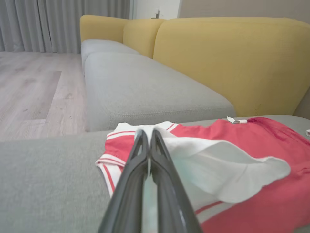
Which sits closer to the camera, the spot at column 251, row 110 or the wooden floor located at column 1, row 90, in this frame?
The spot at column 251, row 110.
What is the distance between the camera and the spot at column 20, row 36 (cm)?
The camera is 257.5 cm from the spot at column 20, row 36.
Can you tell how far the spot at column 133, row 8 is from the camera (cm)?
About 285.4 cm.
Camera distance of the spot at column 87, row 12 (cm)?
283.4 cm.
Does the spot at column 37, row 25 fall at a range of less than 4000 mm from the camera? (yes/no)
Yes.
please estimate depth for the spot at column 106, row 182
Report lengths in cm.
About 19.5 cm from the camera.
